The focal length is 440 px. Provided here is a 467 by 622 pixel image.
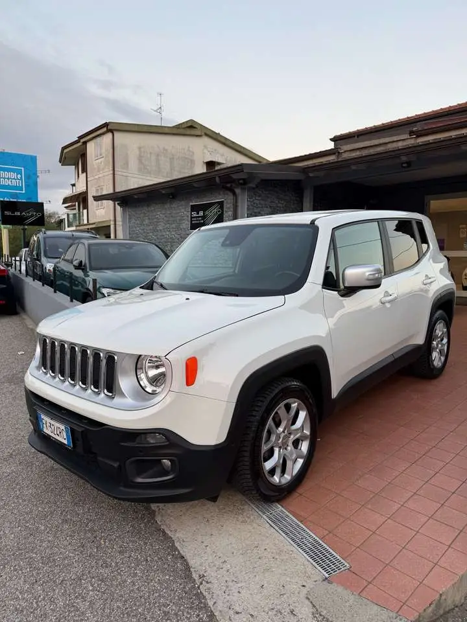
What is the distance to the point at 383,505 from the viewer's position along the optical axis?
270 cm

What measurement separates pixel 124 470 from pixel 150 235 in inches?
533

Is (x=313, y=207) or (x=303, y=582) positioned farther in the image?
(x=313, y=207)

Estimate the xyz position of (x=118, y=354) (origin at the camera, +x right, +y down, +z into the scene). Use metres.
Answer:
(-0.61, 0.23, 2.33)

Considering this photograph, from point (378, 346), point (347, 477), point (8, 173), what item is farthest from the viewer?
point (8, 173)

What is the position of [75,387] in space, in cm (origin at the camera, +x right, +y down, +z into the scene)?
(-93, 45, 258)

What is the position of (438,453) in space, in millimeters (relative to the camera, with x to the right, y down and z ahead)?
(1560, 1090, 3346)

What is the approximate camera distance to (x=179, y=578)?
7.16 feet

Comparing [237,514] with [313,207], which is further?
[313,207]

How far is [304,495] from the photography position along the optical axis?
2.85 meters

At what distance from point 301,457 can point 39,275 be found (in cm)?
968

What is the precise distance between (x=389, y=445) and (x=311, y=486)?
3.00 feet

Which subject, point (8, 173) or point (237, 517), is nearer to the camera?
point (237, 517)

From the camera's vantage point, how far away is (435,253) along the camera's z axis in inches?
195

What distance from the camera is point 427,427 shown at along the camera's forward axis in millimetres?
3830

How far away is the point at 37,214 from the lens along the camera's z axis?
724 inches

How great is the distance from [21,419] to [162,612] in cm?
291

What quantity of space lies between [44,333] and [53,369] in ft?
0.89

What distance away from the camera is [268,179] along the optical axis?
10688 millimetres

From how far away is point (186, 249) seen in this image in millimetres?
4074

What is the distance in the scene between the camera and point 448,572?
213 cm

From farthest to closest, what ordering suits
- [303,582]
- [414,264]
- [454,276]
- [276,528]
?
[454,276] → [414,264] → [276,528] → [303,582]

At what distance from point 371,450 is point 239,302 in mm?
1667
